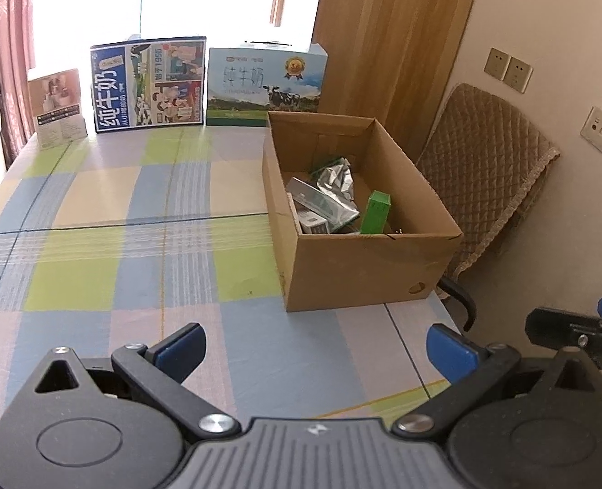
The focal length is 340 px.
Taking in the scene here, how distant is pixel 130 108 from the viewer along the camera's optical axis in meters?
0.667

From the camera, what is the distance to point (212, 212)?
544mm

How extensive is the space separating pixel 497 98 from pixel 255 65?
63.3 centimetres

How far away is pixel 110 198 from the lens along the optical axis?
1.748ft

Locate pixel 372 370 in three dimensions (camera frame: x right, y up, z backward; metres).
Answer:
(0.083, -0.148, -0.374)

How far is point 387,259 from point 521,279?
0.660 meters

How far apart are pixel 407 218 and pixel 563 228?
19.52 inches

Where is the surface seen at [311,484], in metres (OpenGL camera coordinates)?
(0.001, -0.039, -0.045)

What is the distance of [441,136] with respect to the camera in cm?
95.3

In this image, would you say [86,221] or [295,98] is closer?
[86,221]

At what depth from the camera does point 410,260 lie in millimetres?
392

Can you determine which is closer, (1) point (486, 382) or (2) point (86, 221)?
(1) point (486, 382)

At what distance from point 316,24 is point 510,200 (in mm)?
663

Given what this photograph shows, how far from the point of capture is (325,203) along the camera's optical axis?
522mm

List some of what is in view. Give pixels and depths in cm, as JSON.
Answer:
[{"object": "desk", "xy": [109, 246], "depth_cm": 45.6}, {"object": "cardboard box", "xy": [369, 269], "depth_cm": 39.0}]

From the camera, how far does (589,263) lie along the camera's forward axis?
0.585 m

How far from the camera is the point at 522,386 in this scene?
0.077m

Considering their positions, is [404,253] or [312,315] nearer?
[404,253]
